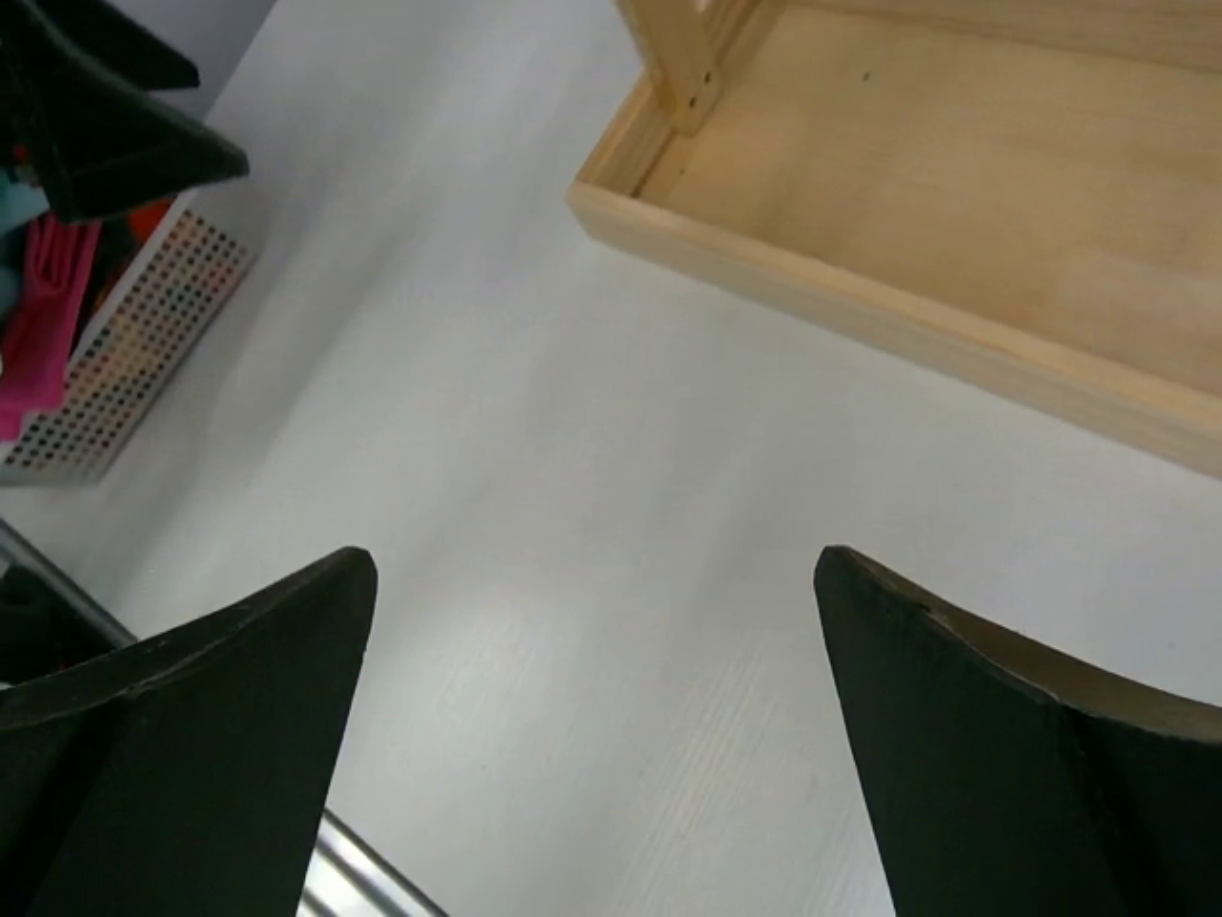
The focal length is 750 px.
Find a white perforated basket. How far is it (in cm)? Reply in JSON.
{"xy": [193, 262], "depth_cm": 62.3}
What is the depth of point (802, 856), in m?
0.380
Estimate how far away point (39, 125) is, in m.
0.296
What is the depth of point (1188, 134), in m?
0.414
